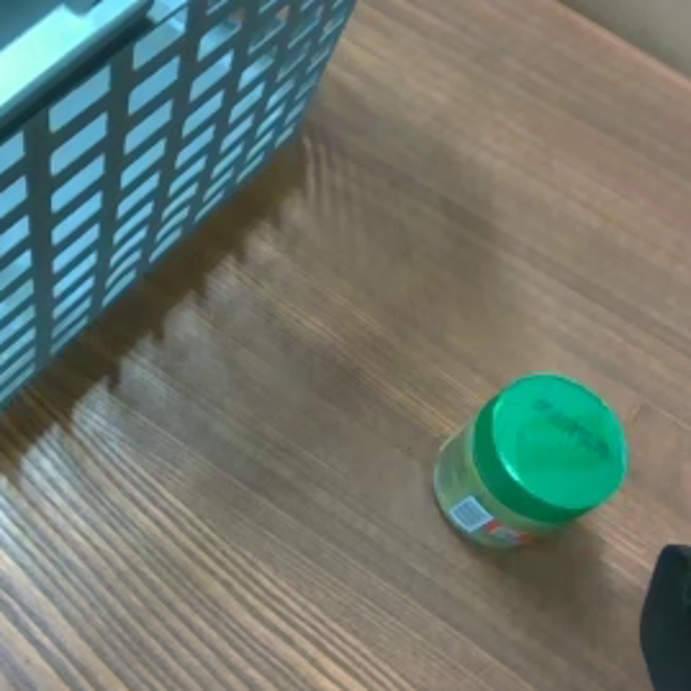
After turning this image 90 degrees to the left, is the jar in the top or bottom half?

top

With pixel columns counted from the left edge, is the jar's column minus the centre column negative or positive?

positive

